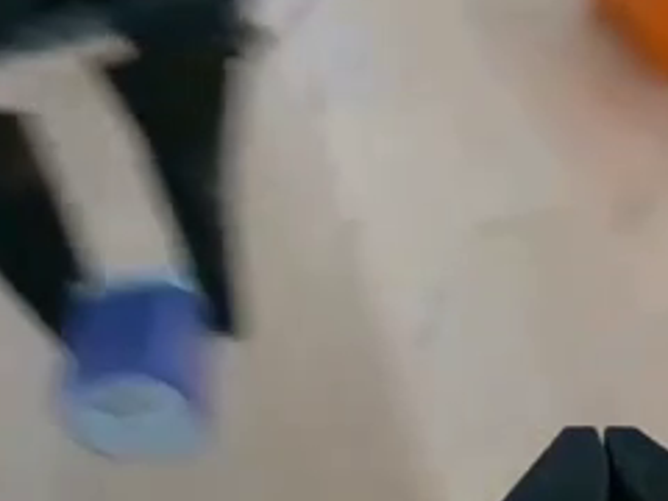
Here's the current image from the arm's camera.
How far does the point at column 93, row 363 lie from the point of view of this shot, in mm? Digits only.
210

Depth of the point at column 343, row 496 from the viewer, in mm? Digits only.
269

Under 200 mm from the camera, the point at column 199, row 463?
No

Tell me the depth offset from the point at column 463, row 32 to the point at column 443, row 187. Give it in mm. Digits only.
-102

